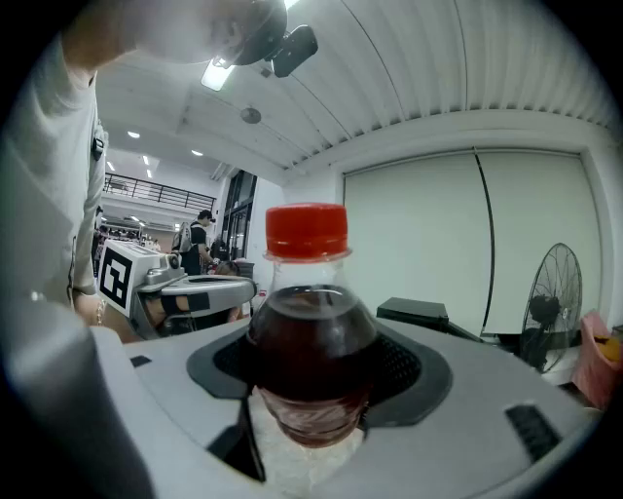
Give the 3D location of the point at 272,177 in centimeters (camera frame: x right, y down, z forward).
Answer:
(-74.8, -124.2, 243.5)

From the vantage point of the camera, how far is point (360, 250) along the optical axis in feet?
5.929

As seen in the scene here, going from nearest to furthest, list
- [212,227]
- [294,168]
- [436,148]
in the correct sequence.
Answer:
[436,148] → [294,168] → [212,227]

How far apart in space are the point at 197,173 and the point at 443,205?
833.6cm

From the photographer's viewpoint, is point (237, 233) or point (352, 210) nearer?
point (352, 210)

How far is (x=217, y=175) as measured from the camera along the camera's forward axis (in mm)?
5703

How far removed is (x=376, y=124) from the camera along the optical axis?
1.384 m

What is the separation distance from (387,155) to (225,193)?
21.012 ft

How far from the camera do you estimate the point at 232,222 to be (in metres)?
4.931

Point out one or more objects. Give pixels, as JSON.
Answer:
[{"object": "red-capped dark plastic drink bottle", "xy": [310, 326]}]

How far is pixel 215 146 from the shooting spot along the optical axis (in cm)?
159.7

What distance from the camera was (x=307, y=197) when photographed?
2.217m

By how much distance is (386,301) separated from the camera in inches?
35.19

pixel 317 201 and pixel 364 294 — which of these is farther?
pixel 317 201

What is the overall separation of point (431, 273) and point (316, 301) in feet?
5.641

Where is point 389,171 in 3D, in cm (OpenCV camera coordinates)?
(95.2, -95.8, 160.9)

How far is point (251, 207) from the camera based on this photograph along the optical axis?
3.937 metres

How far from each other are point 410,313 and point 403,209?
1.260m
